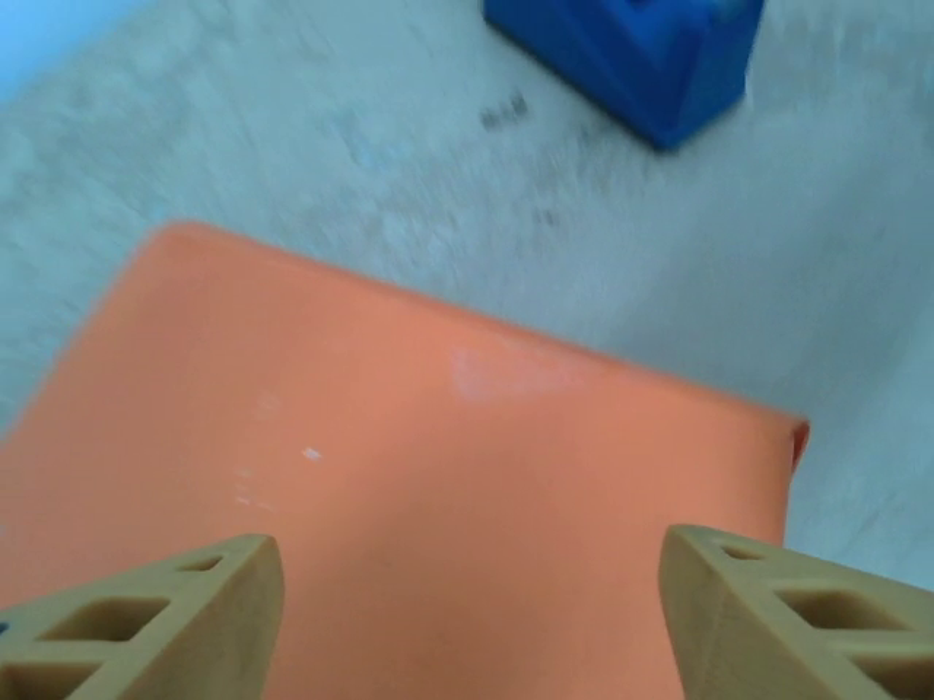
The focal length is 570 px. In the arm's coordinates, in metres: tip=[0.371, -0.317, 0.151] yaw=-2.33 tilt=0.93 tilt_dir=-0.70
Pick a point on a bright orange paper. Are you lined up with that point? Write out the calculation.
Bright orange paper: pixel (469, 481)
Spot straight below the gripper: (484, 582)
Offset right in the picture ≈ -0.004 m
Offset up in the picture ≈ 0.026 m
Picture right, in the arm's axes = (cos(yaw), sin(yaw)) = (cos(-2.33), sin(-2.33)) = (-0.688, -0.725)
Picture up, in the arm's axes = (-sin(yaw), cos(yaw)) = (0.725, -0.688)
Move = offset right × picture right + offset up × picture up = -0.004 × (-0.688, -0.725) + 0.026 × (0.725, -0.688) = (0.022, -0.015) m
New position = tip + move = (0.371, -0.317) + (0.022, -0.015) = (0.393, -0.332) m
Length of the move = √(0.022² + (-0.015)²) = 0.027 m
Lined up (within 0.02 m)? 0.027 ≥ 0.02, so no
